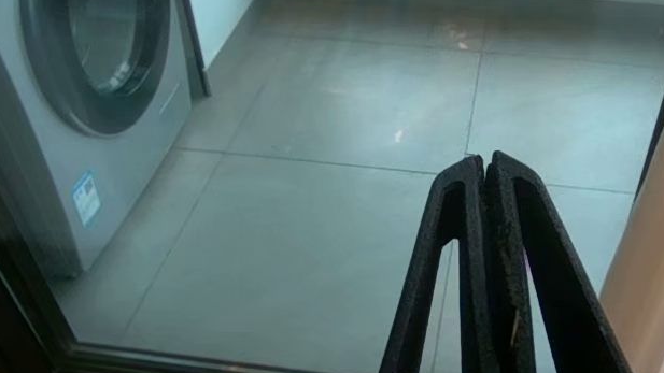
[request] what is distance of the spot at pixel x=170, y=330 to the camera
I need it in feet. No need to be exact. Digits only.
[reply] 4
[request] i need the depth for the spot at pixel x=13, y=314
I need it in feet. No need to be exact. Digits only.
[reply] 4
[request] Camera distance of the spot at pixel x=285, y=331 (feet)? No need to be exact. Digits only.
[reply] 4
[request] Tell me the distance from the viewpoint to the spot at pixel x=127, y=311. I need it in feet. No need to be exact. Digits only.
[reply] 4
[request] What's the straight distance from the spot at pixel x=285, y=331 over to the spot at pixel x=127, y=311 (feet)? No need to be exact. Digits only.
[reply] 1
